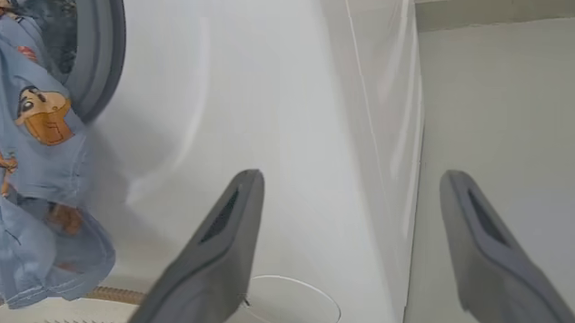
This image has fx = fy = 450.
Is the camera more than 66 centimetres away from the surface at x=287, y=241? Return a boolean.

False

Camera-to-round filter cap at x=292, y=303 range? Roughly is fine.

43 centimetres

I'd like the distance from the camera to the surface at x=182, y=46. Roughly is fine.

28 centimetres

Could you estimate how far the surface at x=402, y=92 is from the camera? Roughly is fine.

45 centimetres

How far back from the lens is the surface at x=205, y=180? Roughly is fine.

34 centimetres

